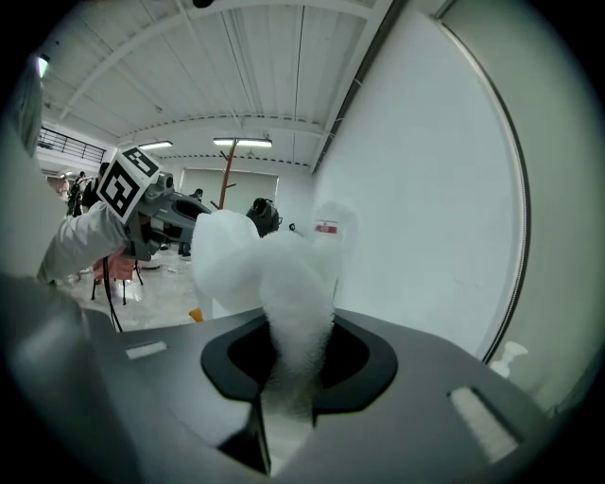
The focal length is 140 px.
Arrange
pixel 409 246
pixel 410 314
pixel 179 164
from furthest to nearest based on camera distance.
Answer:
1. pixel 179 164
2. pixel 409 246
3. pixel 410 314

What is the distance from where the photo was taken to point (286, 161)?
12.603 ft

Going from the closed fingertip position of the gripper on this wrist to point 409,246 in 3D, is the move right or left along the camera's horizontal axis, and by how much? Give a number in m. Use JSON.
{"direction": "right", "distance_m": 0.422}

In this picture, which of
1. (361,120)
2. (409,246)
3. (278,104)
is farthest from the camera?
(278,104)

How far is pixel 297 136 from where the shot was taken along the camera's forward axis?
8.246ft

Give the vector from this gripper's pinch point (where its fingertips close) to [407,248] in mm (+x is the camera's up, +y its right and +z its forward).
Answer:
(4, 419, 382)

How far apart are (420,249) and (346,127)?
176.3 cm

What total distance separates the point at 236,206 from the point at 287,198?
164.1cm

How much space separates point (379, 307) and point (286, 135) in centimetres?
315.1

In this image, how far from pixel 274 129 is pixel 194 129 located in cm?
190.3

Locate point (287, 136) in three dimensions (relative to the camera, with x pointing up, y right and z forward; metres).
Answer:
(2.032, -0.327, 2.560)

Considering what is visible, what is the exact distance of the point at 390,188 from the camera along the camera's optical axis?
0.641 m

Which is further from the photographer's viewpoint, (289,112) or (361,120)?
(289,112)

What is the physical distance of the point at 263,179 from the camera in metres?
4.137

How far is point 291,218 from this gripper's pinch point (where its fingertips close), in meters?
4.063

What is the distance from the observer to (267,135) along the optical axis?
2562 mm

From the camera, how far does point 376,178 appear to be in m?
0.782

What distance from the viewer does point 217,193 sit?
4073 mm

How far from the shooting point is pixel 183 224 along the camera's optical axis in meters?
0.148

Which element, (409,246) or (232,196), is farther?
(232,196)

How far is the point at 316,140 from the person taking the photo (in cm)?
256.5

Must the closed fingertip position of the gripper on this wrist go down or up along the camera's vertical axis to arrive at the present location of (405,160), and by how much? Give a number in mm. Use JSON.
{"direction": "up", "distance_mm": 404}

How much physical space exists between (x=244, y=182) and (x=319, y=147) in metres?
2.667

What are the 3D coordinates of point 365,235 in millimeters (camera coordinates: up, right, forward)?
(-1, 387, 852)

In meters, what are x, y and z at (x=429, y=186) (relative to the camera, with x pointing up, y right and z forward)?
(0.178, 0.456, 0.400)

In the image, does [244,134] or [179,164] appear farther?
[179,164]

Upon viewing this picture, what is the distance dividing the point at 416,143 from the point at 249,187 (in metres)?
4.430
